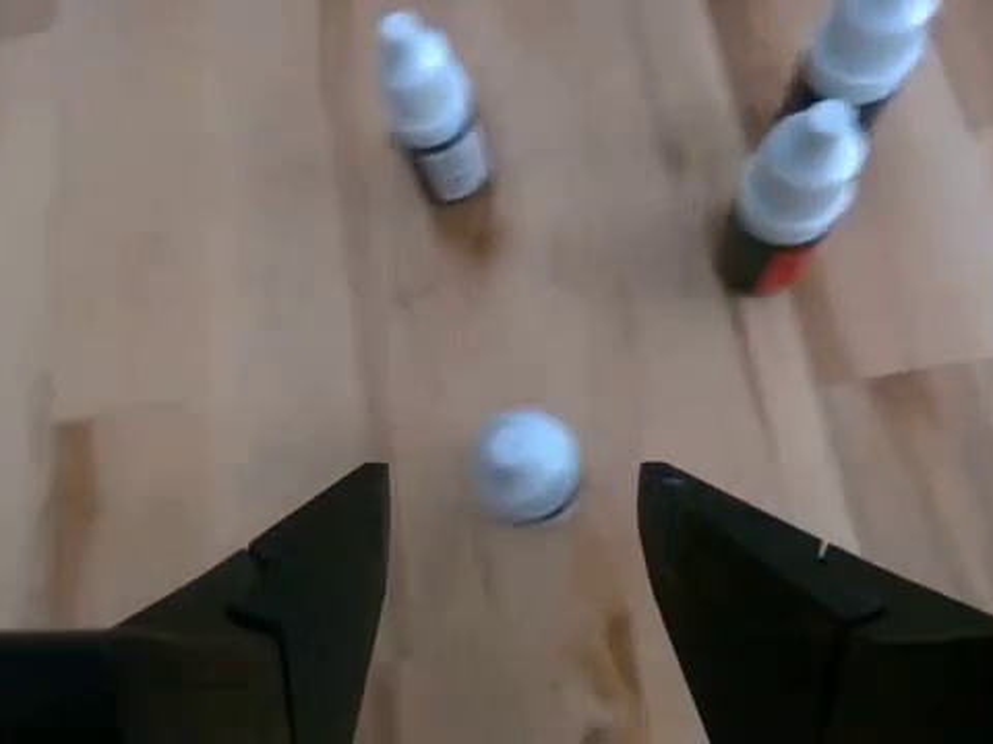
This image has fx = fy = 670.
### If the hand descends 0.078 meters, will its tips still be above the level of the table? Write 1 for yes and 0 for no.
0

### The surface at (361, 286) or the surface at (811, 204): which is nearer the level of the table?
The surface at (361, 286) is lower.

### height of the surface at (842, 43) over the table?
Its height is 0.035 meters.

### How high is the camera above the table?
It's 0.142 meters up.

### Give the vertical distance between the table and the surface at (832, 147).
Its height is 0.045 meters.

